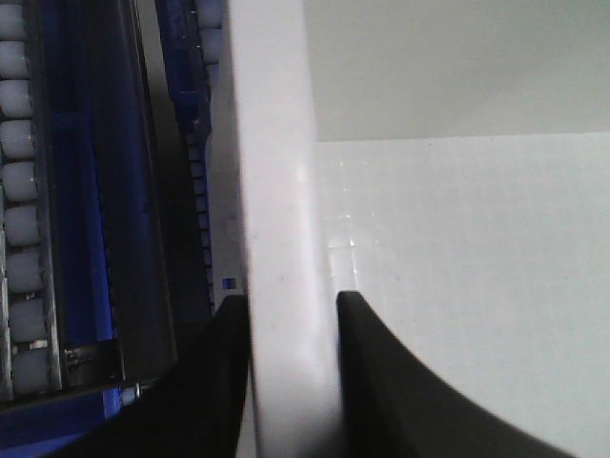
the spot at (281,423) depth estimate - 87mm
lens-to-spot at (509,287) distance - 333mm
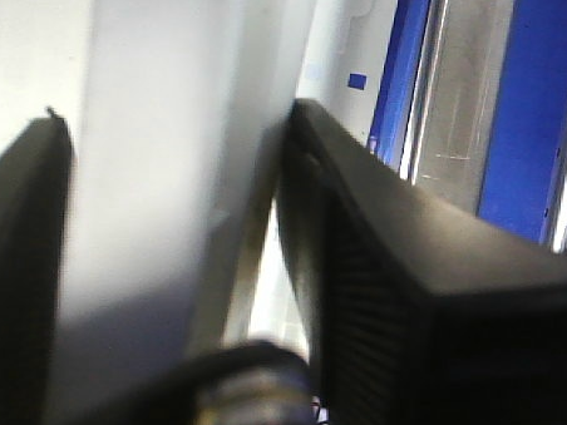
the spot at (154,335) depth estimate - 84mm
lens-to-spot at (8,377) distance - 82mm
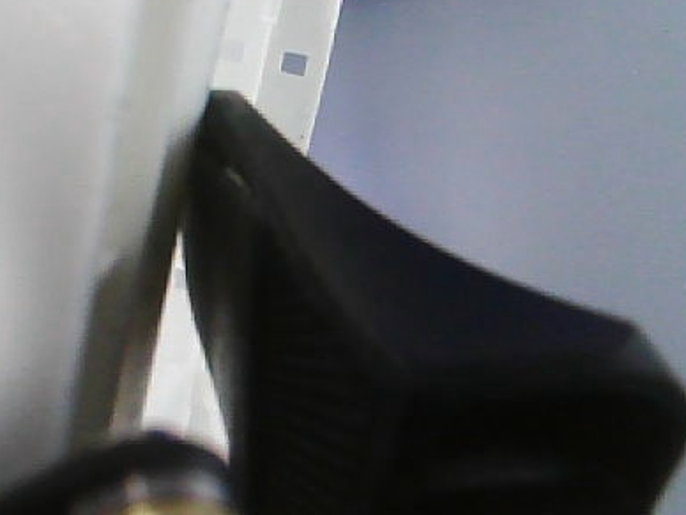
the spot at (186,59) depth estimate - 95mm
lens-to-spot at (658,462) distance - 66mm
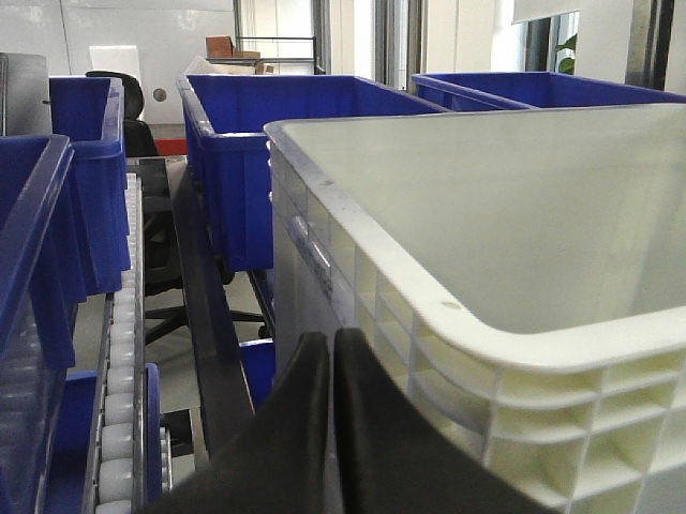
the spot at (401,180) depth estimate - 414mm
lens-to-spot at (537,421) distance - 143mm
